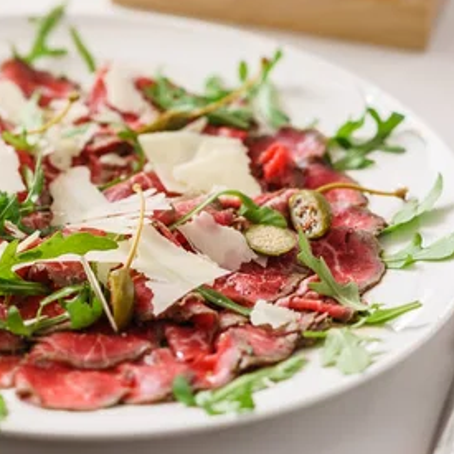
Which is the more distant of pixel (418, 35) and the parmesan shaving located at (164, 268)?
pixel (418, 35)
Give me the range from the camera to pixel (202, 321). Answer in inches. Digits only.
25.0
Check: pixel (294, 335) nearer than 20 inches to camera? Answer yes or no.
No
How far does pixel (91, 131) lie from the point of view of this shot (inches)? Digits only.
29.3
